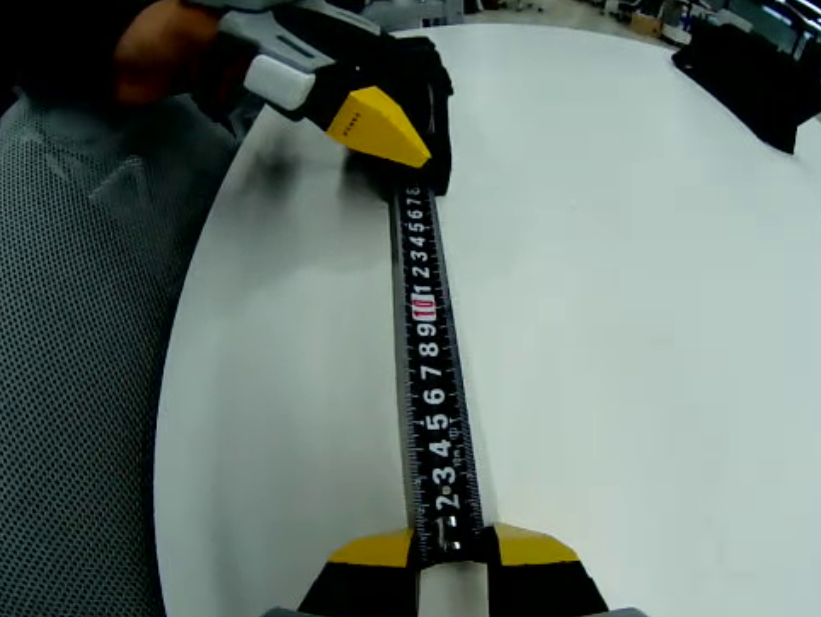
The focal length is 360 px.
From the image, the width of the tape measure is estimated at 1 in.
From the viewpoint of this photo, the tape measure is 5 in away.
